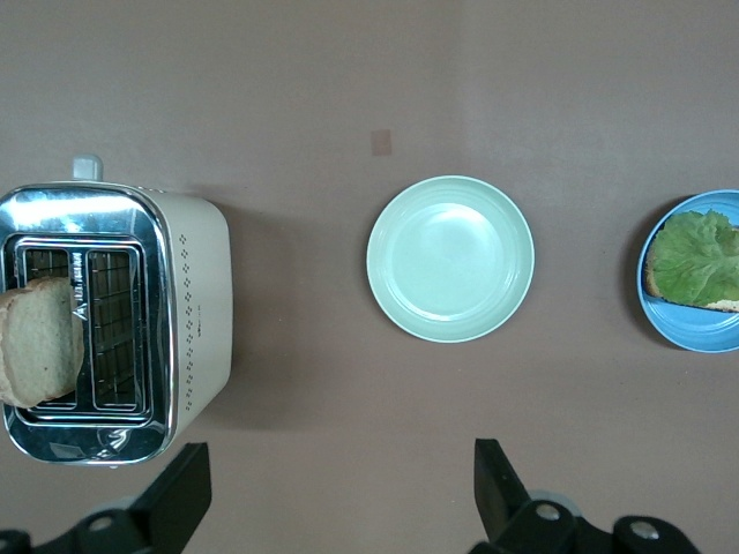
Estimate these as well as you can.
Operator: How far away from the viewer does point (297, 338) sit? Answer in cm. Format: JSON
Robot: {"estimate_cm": 56.6}
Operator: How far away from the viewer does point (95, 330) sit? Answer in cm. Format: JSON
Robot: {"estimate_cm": 38.8}
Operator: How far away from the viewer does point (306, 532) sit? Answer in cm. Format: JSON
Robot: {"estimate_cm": 59.8}
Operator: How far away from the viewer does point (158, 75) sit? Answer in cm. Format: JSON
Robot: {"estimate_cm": 52.8}
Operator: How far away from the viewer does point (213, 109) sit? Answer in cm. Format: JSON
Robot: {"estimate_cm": 53.3}
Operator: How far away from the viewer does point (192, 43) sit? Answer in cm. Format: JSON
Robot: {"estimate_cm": 52.4}
